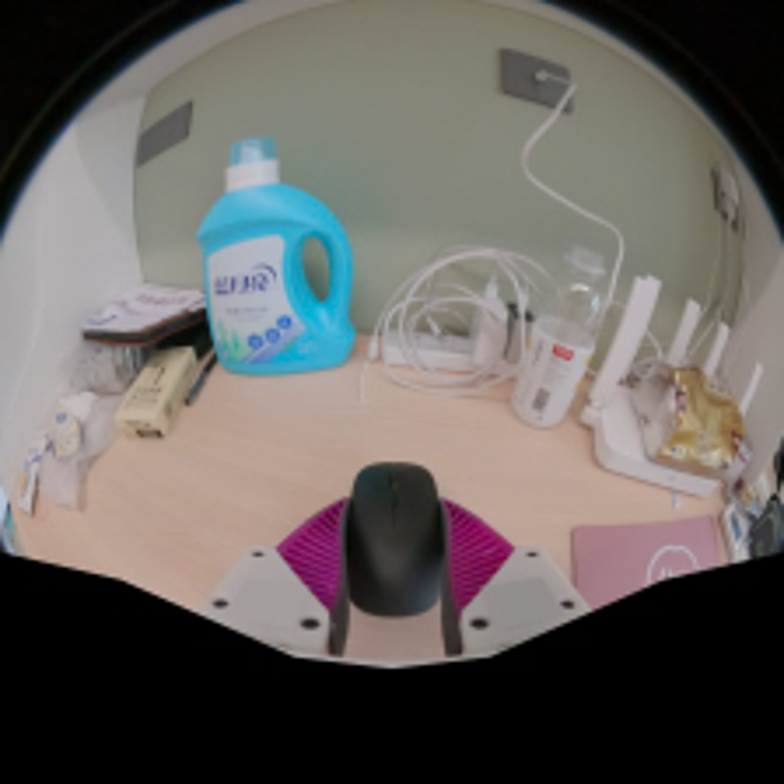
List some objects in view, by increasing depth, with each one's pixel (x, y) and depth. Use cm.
- clear plastic bottle: [561, 351], 23.8 cm
- white wifi router: [610, 411], 27.3 cm
- beige small box: [166, 379], 29.0 cm
- blue detergent bottle: [260, 313], 30.0 cm
- white power strip: [435, 351], 35.7 cm
- coiled white cable: [414, 299], 38.0 cm

